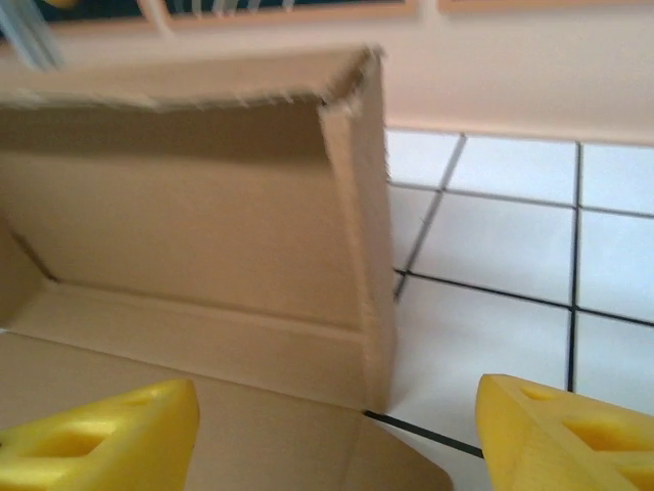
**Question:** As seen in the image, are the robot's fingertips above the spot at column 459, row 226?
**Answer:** no

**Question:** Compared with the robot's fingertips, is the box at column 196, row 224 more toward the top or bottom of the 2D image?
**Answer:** top

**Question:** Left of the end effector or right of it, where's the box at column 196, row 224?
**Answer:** left

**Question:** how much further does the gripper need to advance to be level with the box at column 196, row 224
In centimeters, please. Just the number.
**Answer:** 13.5

